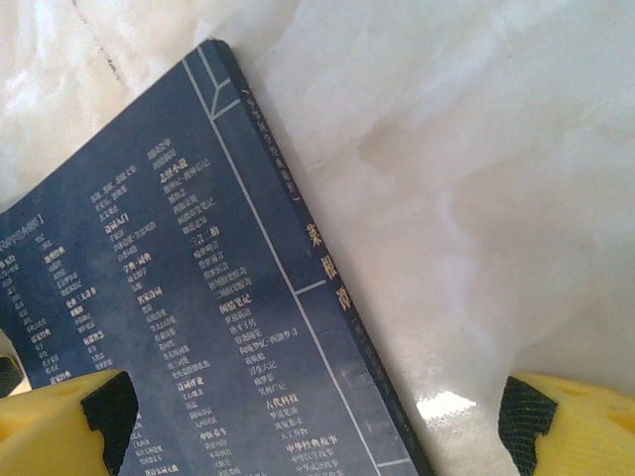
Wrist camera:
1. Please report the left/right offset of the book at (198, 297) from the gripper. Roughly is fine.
left by 3 cm
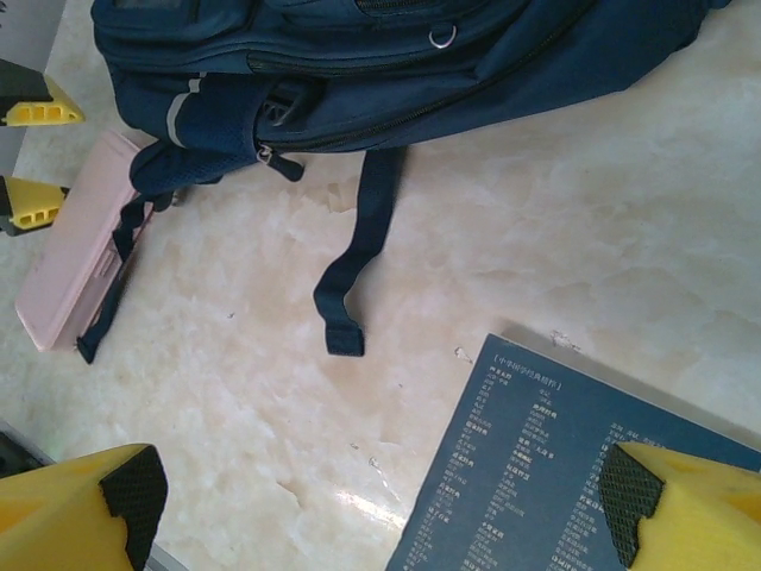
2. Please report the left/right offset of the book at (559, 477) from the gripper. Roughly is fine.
right by 8 cm
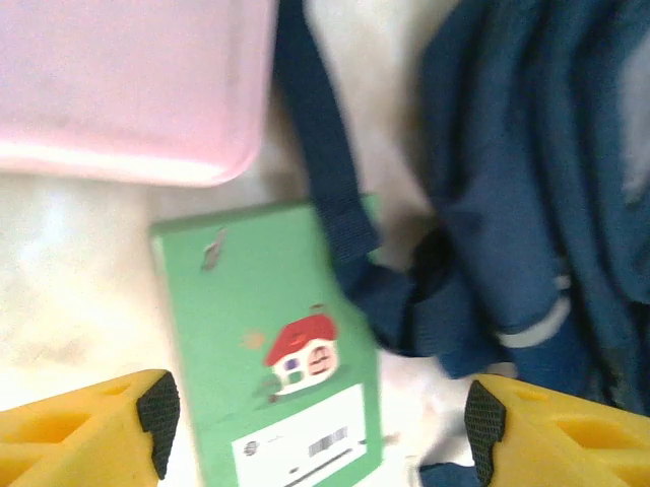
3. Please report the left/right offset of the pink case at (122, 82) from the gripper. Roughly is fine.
left by 5 cm
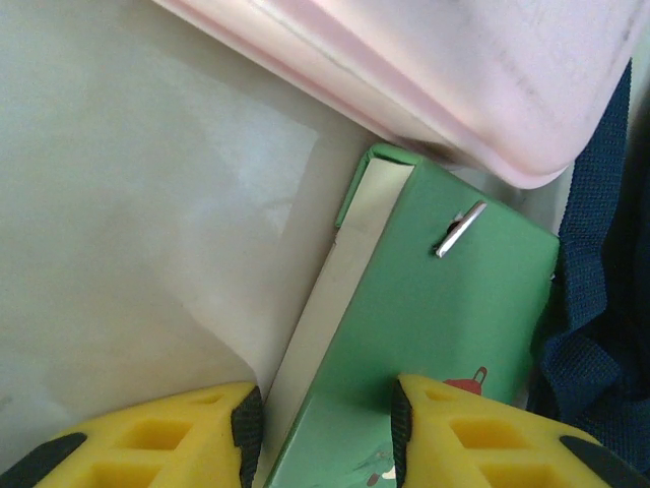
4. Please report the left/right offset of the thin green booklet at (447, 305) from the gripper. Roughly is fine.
right by 3 cm
